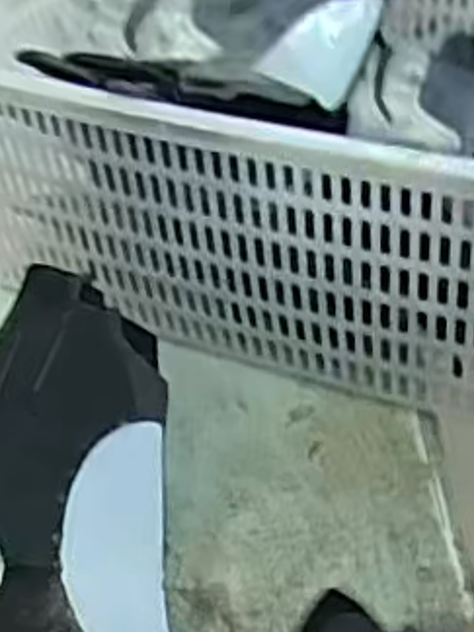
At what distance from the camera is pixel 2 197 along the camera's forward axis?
0.924 metres

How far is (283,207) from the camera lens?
0.754 meters

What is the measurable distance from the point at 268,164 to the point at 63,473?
24.5 cm

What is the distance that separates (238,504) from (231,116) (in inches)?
10.58

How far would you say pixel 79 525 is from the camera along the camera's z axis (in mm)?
705

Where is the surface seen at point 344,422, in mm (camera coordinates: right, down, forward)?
(83, 82, 845)

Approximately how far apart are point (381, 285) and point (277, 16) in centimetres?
32.6

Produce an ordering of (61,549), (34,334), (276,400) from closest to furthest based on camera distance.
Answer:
(61,549) → (34,334) → (276,400)

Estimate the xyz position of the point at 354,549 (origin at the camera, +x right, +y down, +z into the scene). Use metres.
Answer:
(0.081, 0.161, 0.748)

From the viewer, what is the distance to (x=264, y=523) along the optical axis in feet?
2.520

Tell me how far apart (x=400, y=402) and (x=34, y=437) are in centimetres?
28.0

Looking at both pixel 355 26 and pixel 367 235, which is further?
pixel 355 26

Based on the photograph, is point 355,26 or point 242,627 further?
point 355,26

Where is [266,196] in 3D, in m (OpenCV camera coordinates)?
(0.019, -0.079, 0.755)

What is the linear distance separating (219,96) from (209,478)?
27.0 centimetres

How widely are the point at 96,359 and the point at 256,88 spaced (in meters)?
0.216

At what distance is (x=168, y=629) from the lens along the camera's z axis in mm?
682

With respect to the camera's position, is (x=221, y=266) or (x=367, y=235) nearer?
(x=367, y=235)

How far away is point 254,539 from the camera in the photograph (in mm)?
758

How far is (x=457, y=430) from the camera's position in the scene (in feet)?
2.659

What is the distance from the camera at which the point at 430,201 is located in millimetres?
698

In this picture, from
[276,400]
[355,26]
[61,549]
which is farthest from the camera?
[355,26]

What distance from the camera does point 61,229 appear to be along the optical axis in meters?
0.899
